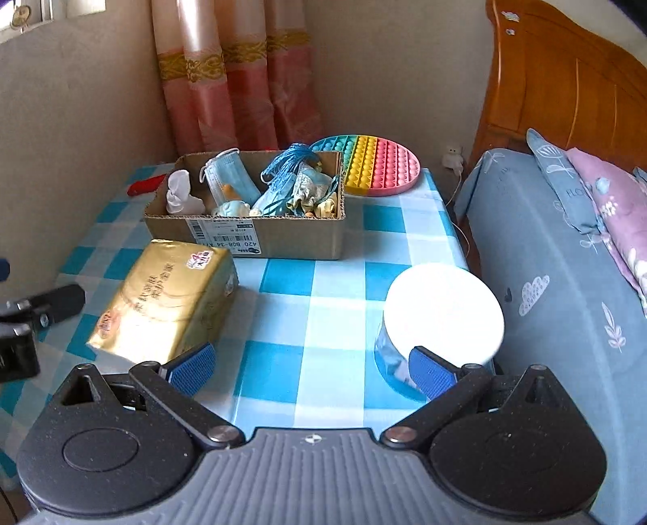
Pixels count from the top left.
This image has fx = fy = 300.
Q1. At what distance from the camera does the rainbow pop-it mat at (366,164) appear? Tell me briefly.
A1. About 0.464 m.

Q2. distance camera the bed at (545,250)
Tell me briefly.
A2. Approximately 0.552 m.

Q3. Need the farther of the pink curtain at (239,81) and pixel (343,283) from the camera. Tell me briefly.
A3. The pink curtain at (239,81), it's more distant.

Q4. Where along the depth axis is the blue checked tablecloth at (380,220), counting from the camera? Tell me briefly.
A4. It's 0.393 m away.

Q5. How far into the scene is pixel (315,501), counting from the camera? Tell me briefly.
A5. It's about 0.039 m away.

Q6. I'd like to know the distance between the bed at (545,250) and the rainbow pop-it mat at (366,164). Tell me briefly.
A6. The distance is about 0.481 m.

